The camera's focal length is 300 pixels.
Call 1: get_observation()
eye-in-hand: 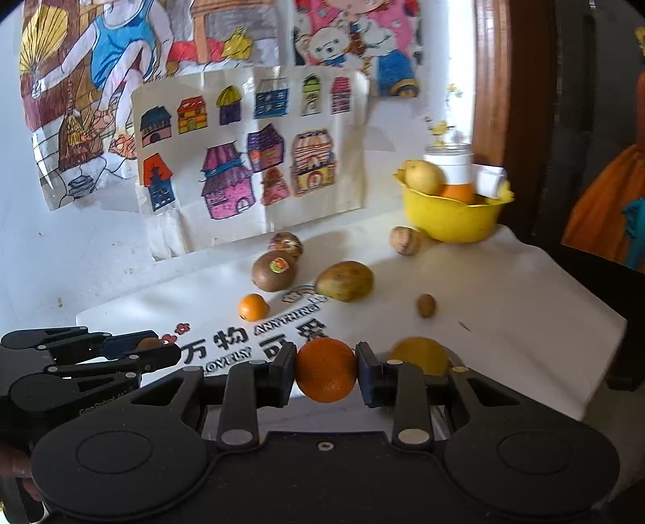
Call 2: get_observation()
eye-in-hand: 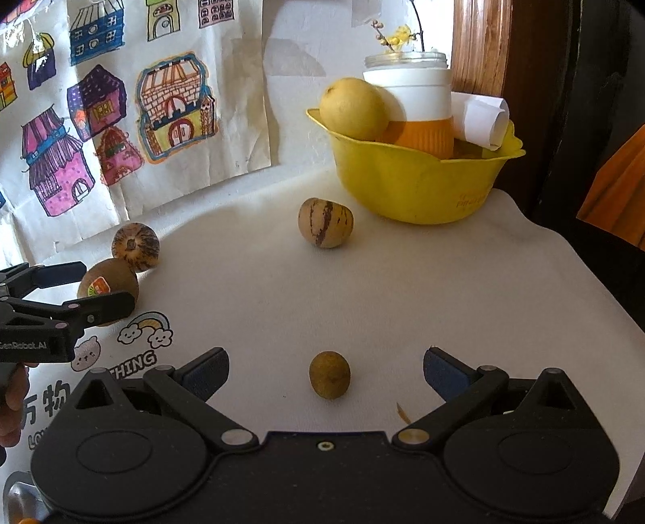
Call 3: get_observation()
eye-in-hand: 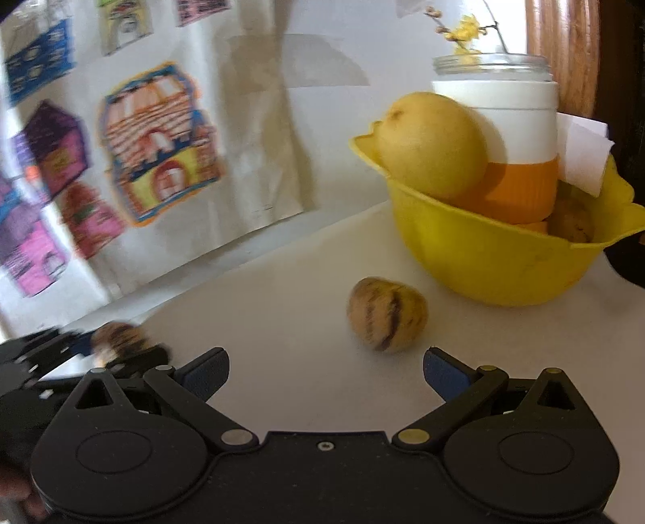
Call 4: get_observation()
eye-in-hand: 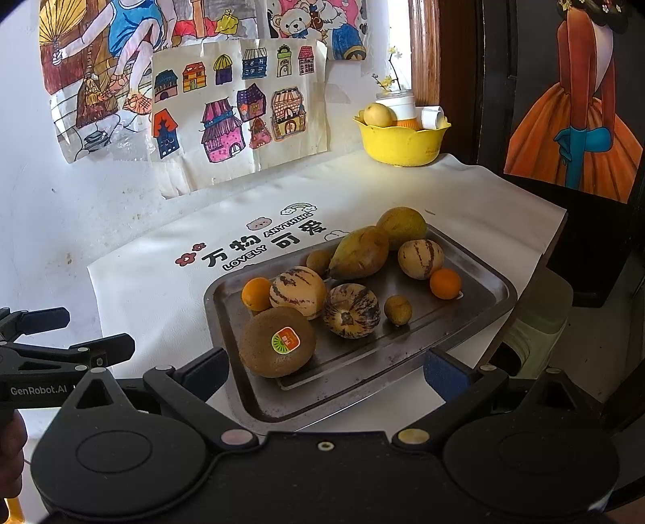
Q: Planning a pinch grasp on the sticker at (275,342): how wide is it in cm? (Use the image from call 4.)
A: 2.2cm
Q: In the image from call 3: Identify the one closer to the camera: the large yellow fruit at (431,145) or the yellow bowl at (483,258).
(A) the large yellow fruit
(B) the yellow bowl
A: A
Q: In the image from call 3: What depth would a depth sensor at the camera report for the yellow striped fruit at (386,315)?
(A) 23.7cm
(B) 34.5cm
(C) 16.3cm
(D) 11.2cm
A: C
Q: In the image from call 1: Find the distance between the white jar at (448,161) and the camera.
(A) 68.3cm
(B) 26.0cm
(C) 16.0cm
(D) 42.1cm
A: D
